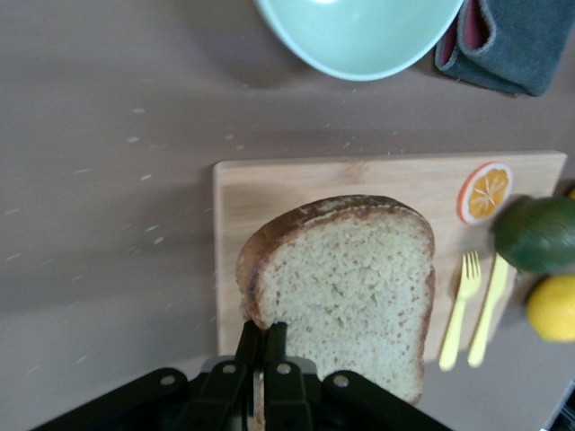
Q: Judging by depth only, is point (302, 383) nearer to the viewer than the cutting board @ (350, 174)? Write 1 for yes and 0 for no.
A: 1
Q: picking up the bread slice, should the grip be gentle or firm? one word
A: gentle
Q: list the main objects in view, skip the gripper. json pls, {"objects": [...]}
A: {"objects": ["slice of bread", "wooden cutting board", "light teal bowl", "folded dark cloth", "orange slice", "yellow fork", "yellow knife", "avocado", "lemon"]}
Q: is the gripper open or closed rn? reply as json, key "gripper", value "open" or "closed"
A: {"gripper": "closed"}
